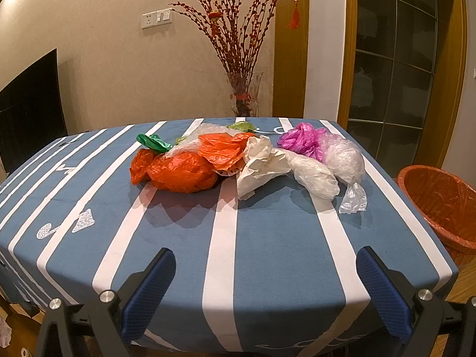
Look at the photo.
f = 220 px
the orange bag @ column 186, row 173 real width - 5.2 cm
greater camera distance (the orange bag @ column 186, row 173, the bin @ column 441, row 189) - the bin
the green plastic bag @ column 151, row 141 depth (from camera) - 28.9 cm
